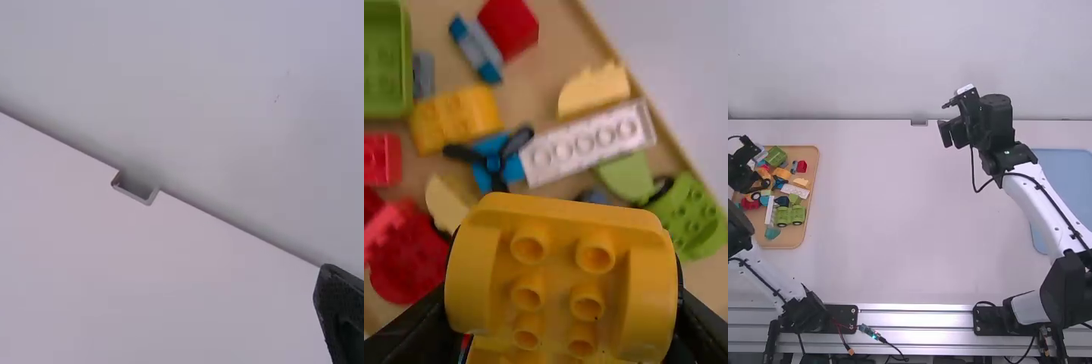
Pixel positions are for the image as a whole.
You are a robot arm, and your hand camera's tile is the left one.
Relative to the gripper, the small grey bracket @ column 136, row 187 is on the left.
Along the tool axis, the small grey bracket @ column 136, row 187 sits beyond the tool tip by 370 mm.
